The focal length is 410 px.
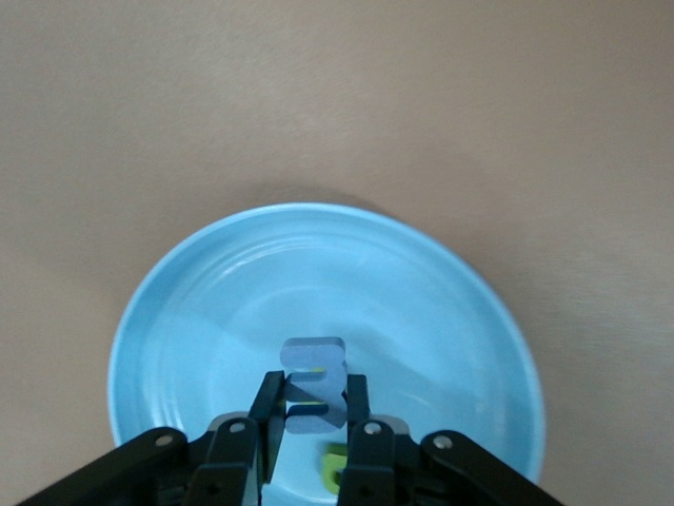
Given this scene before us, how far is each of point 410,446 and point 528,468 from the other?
0.089 metres

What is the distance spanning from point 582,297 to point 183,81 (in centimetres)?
21.3

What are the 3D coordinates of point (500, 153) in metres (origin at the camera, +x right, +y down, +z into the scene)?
(0.071, -0.046, 0.181)

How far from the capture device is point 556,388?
194 millimetres

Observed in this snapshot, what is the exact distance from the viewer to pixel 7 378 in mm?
234

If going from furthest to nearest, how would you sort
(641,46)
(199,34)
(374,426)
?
1. (199,34)
2. (641,46)
3. (374,426)

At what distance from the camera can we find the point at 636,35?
16.7 cm

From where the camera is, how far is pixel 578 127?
17.5 centimetres

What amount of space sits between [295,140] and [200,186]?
53mm

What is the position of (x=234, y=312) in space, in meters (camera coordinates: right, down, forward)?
(-0.052, 0.027, 0.200)

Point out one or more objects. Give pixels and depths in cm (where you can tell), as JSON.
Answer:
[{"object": "green letter", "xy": [334, 469]}, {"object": "blue letter", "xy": [315, 381], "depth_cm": 14.6}]

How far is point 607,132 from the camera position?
0.571ft

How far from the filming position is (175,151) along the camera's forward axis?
0.200m

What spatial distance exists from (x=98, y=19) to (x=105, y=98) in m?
0.036

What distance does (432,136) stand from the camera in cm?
18.3

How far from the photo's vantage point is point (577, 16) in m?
0.169

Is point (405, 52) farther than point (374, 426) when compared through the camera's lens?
Yes

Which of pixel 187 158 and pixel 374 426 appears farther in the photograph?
pixel 187 158
